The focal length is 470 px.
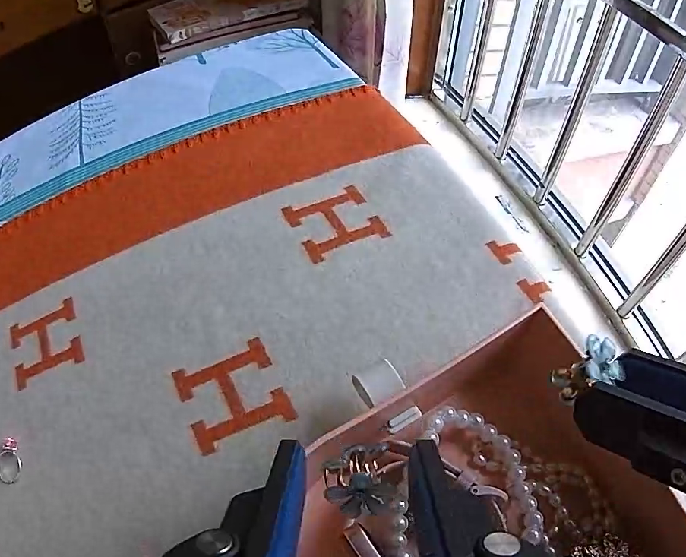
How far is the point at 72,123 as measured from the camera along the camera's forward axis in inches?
13.30

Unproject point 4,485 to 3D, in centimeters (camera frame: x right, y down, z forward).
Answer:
(-17.2, 9.7, 17.2)

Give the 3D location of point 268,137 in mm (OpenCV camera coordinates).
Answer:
(-49, -95, 302)

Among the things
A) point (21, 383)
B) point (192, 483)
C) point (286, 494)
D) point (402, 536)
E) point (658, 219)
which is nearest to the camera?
point (286, 494)

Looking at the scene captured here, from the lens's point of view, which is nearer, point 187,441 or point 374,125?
point 187,441

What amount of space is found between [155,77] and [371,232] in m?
0.264

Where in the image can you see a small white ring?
[379, 381]

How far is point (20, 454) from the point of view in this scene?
18.2cm

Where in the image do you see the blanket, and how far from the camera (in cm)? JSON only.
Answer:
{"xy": [139, 309], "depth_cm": 22.8}

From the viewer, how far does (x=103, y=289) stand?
0.236 m

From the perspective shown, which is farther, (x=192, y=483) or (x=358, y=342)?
(x=358, y=342)

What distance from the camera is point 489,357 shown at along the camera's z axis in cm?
17.7

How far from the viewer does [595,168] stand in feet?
2.094

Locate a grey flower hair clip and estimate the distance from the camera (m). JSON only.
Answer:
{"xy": [361, 491], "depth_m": 0.155}

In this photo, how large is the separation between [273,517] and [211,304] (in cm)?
15.8

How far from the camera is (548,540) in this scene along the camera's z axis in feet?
0.495

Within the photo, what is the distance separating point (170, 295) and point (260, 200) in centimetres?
7.7

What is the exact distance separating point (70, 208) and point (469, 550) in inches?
11.97

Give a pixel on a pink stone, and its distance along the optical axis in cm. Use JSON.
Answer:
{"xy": [9, 465], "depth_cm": 17.8}

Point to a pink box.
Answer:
(512, 347)

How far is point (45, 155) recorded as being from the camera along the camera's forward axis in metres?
0.314

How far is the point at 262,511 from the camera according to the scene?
87mm
